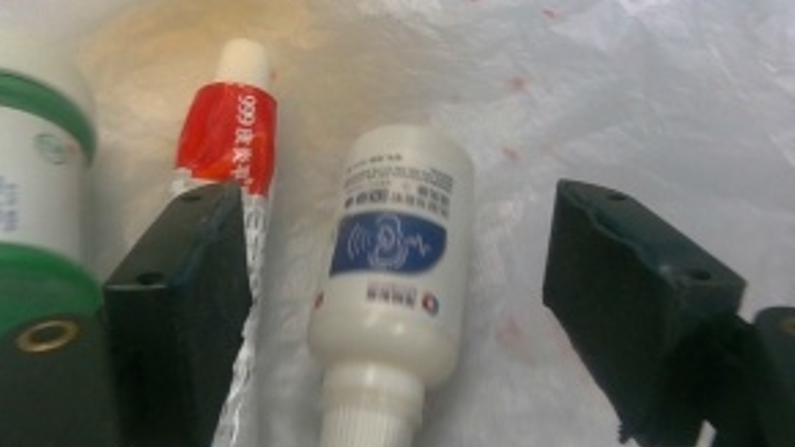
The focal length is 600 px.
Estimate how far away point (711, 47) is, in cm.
19.5
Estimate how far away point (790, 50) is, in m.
0.197
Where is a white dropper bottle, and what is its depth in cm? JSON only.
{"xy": [390, 303], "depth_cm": 11.2}
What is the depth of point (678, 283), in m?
0.076
